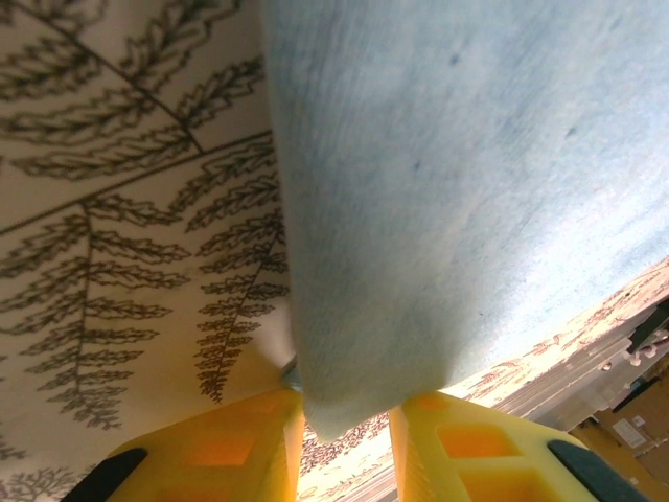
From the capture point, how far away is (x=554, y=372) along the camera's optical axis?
0.268 m

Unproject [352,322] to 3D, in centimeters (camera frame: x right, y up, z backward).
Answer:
(0.2, -1.1, -6.6)

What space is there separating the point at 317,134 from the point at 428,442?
0.051 meters

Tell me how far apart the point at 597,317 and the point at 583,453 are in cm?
18.7

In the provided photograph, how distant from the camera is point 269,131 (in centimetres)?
4.7

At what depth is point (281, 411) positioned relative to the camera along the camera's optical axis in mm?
76

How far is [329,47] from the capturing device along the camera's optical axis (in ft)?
0.130

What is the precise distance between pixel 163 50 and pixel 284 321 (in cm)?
4.8

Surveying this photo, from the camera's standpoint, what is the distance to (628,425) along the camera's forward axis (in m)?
1.599

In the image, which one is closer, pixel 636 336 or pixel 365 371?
pixel 365 371

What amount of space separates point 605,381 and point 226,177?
21.93 inches

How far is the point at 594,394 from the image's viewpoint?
514 millimetres

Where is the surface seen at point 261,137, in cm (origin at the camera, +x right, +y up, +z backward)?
(-0.9, 1.3, -4.7)

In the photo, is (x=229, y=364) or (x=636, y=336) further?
(x=636, y=336)

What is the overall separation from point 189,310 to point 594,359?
0.352m

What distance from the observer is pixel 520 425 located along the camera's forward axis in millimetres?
69

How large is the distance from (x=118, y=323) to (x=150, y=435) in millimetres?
25

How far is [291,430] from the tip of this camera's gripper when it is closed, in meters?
0.019

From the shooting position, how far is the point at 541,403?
1.057ft

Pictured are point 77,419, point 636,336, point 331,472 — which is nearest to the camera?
point 77,419

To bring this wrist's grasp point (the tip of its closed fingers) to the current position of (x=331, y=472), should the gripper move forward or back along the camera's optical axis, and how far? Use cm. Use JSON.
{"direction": "forward", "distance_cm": 5.8}

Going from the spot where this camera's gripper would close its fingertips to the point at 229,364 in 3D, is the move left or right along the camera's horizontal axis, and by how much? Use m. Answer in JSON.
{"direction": "left", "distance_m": 0.021}

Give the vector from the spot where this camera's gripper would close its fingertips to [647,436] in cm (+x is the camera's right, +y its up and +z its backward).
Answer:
(118.7, -67.6, -145.6)

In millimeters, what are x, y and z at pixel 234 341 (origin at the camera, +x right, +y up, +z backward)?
(-18, -15, -69)

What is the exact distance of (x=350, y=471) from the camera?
0.547 feet

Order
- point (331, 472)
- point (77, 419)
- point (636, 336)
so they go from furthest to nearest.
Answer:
1. point (636, 336)
2. point (331, 472)
3. point (77, 419)

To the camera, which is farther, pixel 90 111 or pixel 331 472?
pixel 331 472
